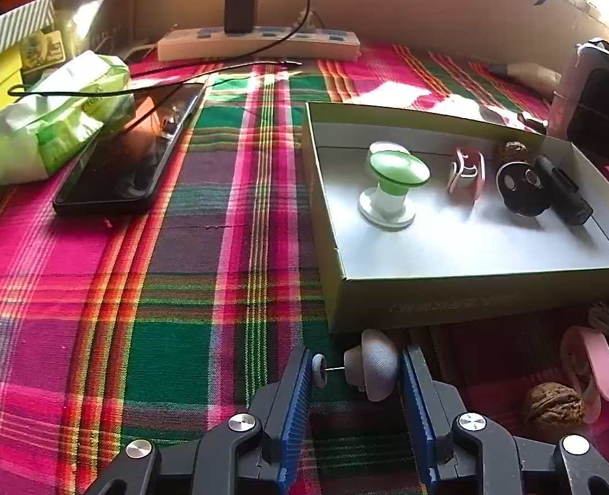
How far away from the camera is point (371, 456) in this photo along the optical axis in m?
0.110

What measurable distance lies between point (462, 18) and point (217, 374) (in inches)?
24.93

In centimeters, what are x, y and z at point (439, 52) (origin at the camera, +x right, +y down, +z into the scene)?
(22.1, -34.5, 50.7)

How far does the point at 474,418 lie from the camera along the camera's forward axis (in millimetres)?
71

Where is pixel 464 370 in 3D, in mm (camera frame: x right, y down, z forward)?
(69, 54, 134)

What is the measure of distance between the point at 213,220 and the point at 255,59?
28.5 cm

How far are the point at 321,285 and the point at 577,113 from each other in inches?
13.14

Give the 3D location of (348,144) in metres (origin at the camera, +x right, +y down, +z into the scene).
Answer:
(0.030, -0.072, 0.236)

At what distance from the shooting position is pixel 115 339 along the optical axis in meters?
0.135

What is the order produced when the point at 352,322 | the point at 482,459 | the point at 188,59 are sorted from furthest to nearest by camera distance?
the point at 188,59, the point at 352,322, the point at 482,459

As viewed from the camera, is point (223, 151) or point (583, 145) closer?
point (223, 151)

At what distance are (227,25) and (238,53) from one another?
0.047 meters

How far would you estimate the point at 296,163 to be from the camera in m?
0.223

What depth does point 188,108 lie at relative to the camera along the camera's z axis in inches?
9.83

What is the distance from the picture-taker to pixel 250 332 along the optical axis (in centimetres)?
14.3

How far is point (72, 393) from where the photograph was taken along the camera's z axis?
0.116 m

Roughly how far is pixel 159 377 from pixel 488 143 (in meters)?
0.267

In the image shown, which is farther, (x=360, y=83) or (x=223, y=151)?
(x=360, y=83)

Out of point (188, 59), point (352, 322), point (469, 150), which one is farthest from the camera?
point (188, 59)

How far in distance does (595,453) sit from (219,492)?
3.28 inches

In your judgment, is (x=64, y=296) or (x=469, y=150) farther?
(x=469, y=150)

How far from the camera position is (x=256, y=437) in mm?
74

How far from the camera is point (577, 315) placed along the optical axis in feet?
0.508
